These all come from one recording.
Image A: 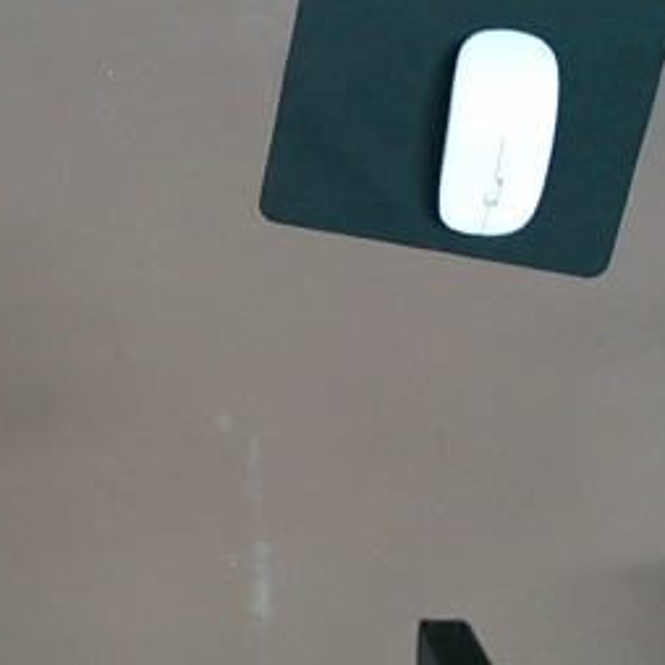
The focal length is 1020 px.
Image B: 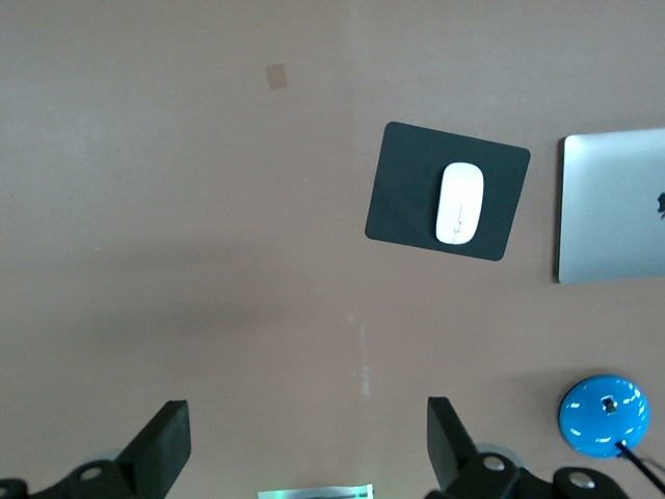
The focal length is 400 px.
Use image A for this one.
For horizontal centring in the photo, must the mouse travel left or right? left
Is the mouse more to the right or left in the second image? right
